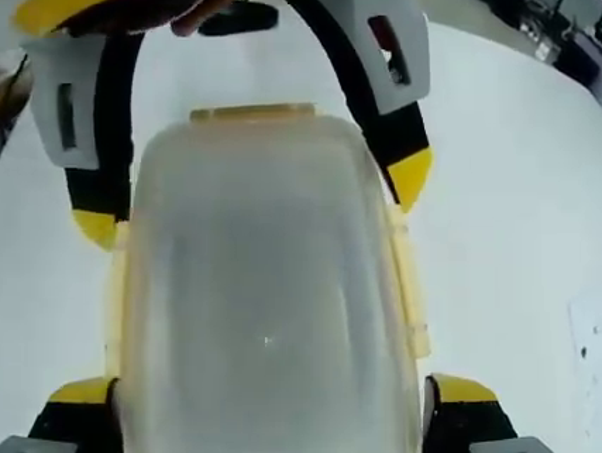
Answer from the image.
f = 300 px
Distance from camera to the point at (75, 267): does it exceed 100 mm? Yes.
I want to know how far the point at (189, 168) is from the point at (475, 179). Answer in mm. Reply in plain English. ~229 mm
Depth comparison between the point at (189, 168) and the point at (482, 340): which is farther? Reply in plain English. The point at (482, 340).
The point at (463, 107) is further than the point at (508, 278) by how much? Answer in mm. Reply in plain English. 83 mm.
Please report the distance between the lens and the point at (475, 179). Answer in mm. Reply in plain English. The camera is 230 mm from the point at (475, 179).
